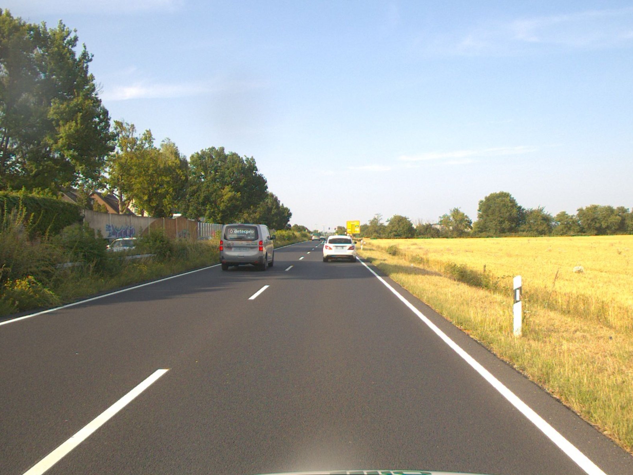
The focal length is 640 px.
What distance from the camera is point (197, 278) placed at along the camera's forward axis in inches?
869

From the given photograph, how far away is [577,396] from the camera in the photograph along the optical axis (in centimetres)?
582

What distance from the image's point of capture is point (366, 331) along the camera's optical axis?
10.1 meters

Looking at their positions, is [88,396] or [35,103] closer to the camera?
[88,396]

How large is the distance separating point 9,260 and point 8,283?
0.59 meters

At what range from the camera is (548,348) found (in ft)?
28.3

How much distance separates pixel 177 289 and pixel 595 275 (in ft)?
57.8

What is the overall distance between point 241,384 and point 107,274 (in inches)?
537

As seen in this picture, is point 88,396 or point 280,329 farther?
point 280,329

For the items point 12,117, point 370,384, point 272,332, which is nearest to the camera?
point 370,384

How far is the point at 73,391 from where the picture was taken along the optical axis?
623cm

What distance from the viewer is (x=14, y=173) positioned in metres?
51.8

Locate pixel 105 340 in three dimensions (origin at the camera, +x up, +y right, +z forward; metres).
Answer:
(-1.39, -3.00, 9.24)

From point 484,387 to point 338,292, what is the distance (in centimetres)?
1043

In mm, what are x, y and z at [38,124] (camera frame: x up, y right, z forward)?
(7971, -20576, 48388)

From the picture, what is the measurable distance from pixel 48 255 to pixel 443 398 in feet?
35.8

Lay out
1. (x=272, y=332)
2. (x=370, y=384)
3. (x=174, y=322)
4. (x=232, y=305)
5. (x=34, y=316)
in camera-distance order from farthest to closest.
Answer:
(x=232, y=305), (x=34, y=316), (x=174, y=322), (x=272, y=332), (x=370, y=384)

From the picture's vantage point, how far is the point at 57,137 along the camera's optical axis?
4608 cm

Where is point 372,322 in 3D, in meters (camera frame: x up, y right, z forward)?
(-1.40, 0.96, 10.98)

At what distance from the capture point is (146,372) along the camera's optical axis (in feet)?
23.2

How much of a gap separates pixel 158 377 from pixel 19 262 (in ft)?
26.7

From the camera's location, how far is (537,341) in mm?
9178

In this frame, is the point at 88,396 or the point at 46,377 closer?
the point at 88,396
